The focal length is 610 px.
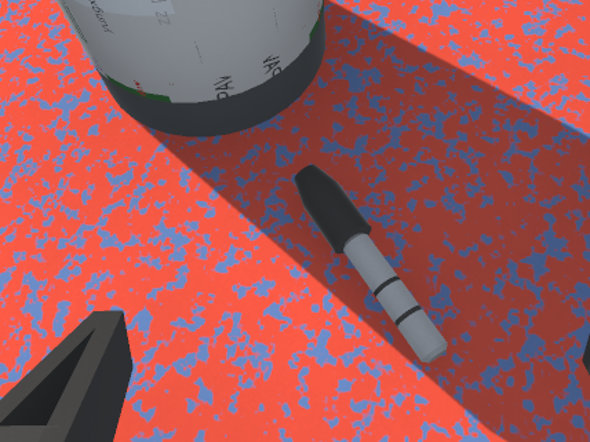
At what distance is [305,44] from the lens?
5.72 inches

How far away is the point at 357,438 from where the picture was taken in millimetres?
122

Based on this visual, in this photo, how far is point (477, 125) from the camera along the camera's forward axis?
0.150 meters

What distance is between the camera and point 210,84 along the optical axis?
0.447ft

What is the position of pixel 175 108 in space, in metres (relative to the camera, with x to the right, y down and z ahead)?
(-0.029, -0.027, 0.144)

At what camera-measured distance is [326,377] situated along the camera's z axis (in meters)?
0.127

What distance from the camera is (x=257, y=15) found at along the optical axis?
0.407 ft

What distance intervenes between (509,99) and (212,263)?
0.278ft

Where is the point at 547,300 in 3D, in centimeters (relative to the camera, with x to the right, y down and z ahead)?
(5.4, 1.7, 13.0)

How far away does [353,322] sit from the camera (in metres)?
0.131

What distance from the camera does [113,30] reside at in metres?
0.123
